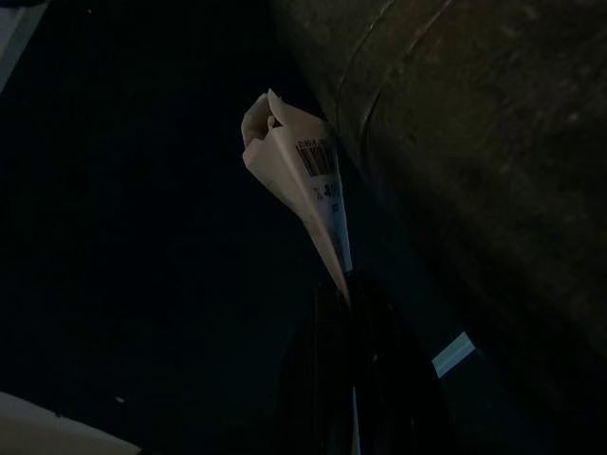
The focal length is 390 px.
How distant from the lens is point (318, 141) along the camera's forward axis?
0.102m

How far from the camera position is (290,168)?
0.303 ft

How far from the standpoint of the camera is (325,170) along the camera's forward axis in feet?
0.324

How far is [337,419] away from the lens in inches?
2.78

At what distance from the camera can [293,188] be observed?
93mm

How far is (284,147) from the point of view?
9.3cm

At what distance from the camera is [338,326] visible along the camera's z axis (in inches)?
3.32

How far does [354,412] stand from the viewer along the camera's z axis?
77 millimetres

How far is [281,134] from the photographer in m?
0.095
